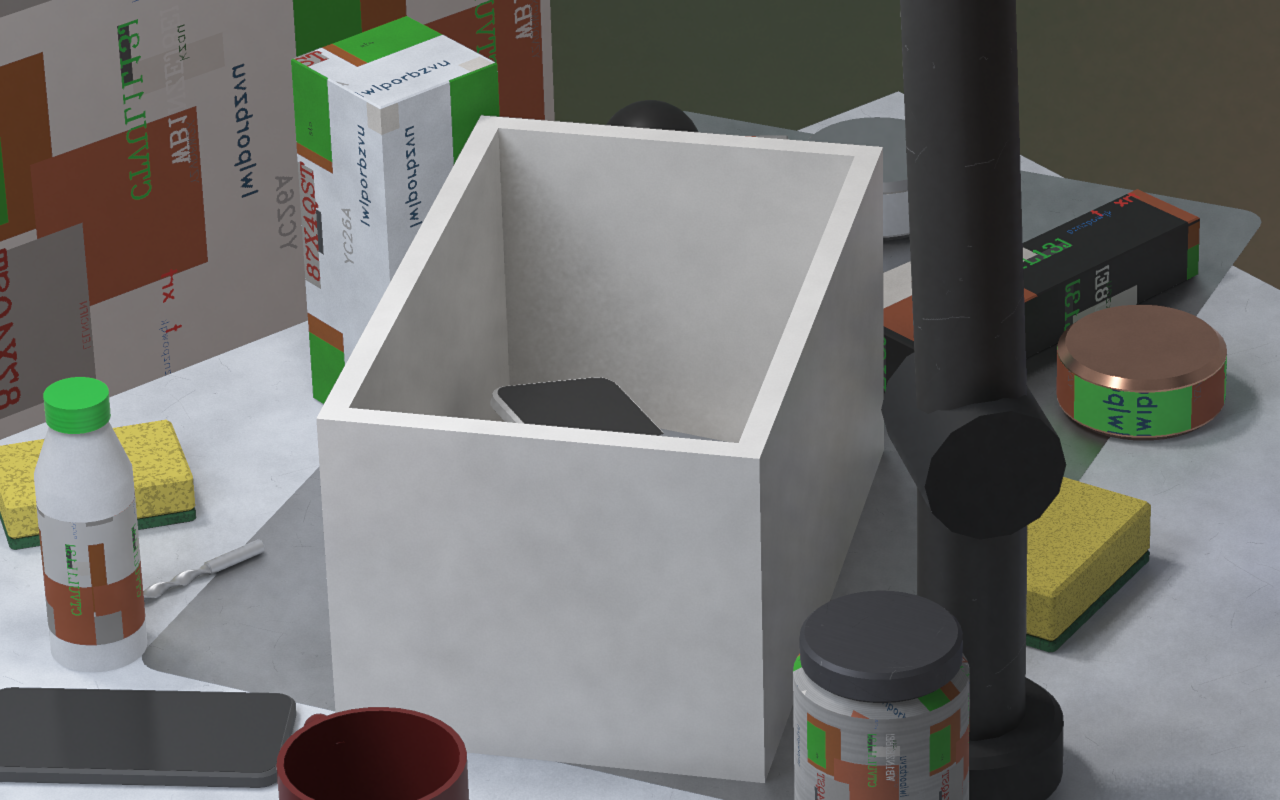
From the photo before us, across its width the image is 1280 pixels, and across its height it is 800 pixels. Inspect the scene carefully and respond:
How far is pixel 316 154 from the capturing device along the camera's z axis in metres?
2.617

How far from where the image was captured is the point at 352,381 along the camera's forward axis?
2.372m

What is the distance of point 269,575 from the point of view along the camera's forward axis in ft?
8.380

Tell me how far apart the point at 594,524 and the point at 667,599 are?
0.048 m

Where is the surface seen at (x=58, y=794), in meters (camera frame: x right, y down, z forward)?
(-0.263, 0.178, 2.396)

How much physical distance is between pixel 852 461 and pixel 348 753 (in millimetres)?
366

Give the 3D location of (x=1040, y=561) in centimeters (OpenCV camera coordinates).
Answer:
(18.8, 7.6, 248.4)

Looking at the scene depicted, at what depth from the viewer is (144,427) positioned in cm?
262.9

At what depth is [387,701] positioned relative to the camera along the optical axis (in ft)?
7.915

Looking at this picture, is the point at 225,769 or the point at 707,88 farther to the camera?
the point at 707,88

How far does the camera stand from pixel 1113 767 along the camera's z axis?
2.393 metres

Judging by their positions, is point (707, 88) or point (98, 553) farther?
point (707, 88)

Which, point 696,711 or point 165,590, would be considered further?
point 165,590

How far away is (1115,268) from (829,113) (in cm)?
229.3

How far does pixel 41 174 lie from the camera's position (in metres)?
3.069

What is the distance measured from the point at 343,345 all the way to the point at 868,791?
517 mm

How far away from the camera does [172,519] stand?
2595 mm
